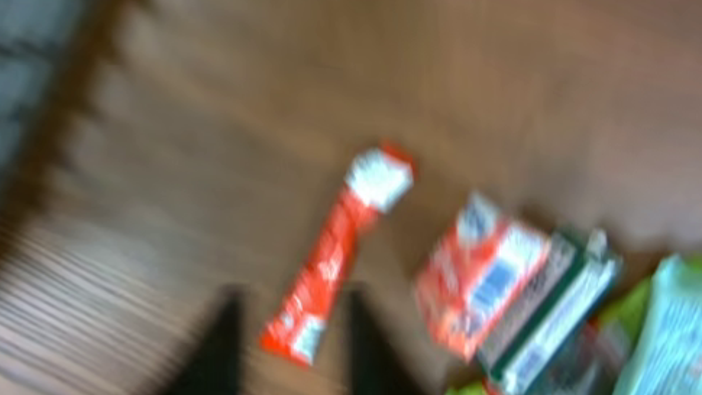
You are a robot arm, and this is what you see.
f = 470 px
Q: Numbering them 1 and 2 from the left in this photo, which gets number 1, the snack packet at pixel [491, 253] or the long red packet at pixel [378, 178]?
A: The long red packet
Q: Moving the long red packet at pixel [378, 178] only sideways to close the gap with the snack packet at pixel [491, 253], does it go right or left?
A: Right
